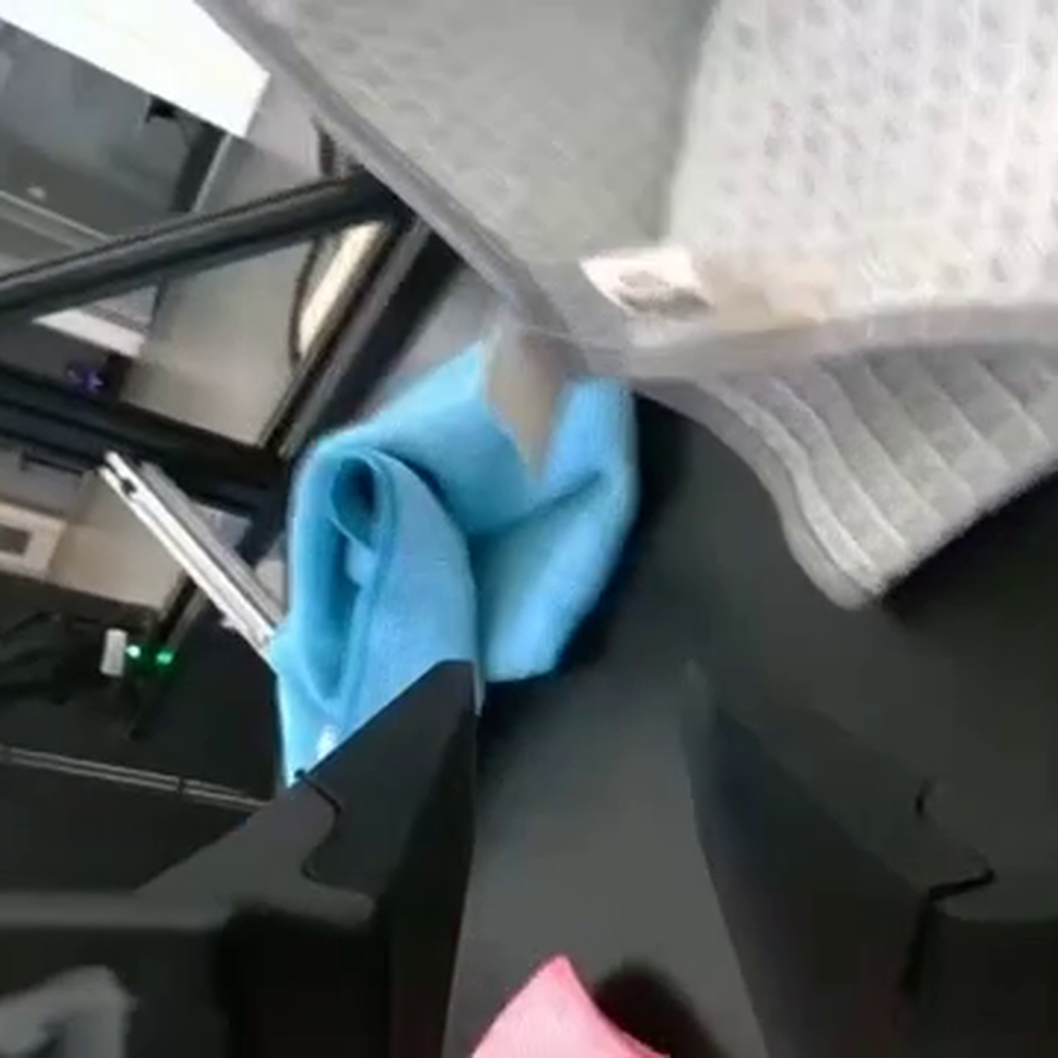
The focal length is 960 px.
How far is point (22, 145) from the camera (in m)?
4.581
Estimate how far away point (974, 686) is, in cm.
17.0
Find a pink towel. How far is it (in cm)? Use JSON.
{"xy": [562, 1015], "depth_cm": 21.1}
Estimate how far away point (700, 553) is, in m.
0.243
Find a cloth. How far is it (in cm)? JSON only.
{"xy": [454, 545], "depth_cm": 28.9}
